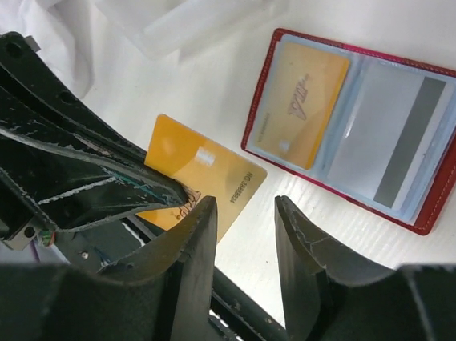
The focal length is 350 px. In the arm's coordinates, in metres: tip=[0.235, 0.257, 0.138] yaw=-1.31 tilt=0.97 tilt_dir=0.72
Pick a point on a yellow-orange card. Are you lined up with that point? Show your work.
Yellow-orange card: at (211, 170)
Where the gripper would land if it went straight down: (336, 178)
Gap right in the picture ≈ -0.021 m
Gap up in the picture ≈ 0.012 m
Picture right, in the arm's axes = (cos(yaw), sin(yaw)) = (cos(-1.31), sin(-1.31)) = (0.258, -0.966)
Picture up, in the arm's axes = (-sin(yaw), cos(yaw)) = (0.966, 0.258)
Move = gap right × picture right + gap up × picture up = -0.021 × (0.258, -0.966) + 0.012 × (0.966, 0.258) = (0.006, 0.023) m
Target = tip + move = (0.235, 0.257) + (0.006, 0.023) = (0.241, 0.280) m
Distance to move = √(0.006² + 0.023²) = 0.024 m
Lined up (within 0.02 m)? 0.024 ≥ 0.02, so no
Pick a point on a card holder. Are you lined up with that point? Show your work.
Card holder: at (366, 118)
Where the gripper would land if it went straight down: (336, 178)
Gap right in the picture ≈ 0.022 m
Gap up in the picture ≈ 0.042 m
Picture right, in the arm's axes = (cos(yaw), sin(yaw)) = (cos(-1.31), sin(-1.31)) = (0.258, -0.966)
Picture up, in the arm's axes = (-sin(yaw), cos(yaw)) = (0.966, 0.258)
Move = gap right × picture right + gap up × picture up = 0.022 × (0.258, -0.966) + 0.042 × (0.966, 0.258) = (0.046, -0.010) m
Target = tip + move = (0.235, 0.257) + (0.046, -0.010) = (0.281, 0.247) m
Distance to move = √(0.046² + (-0.010)²) = 0.047 m
Lined up (within 0.02 m)? 0.047 ≥ 0.02, so no
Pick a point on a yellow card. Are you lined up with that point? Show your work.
Yellow card: at (308, 69)
Where the gripper would land if it went straight down: (336, 178)
Gap right in the picture ≈ -0.021 m
Gap up in the picture ≈ 0.079 m
Picture right, in the arm's axes = (cos(yaw), sin(yaw)) = (cos(-1.31), sin(-1.31)) = (0.258, -0.966)
Picture up, in the arm's axes = (-sin(yaw), cos(yaw)) = (0.966, 0.258)
Move = gap right × picture right + gap up × picture up = -0.021 × (0.258, -0.966) + 0.079 × (0.966, 0.258) = (0.071, 0.041) m
Target = tip + move = (0.235, 0.257) + (0.071, 0.041) = (0.306, 0.298) m
Distance to move = √(0.071² + 0.041²) = 0.082 m
Lined up (within 0.02 m)? 0.082 ≥ 0.02, so no
